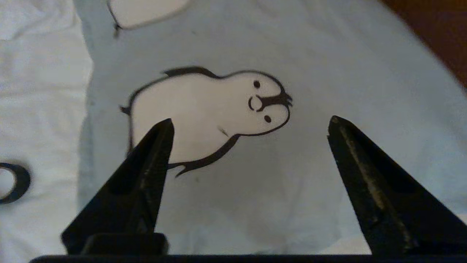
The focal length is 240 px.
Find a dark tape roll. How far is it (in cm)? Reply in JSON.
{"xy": [22, 174], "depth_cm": 32.2}
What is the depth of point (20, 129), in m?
0.354
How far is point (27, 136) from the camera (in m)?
0.350
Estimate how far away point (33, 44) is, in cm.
41.7
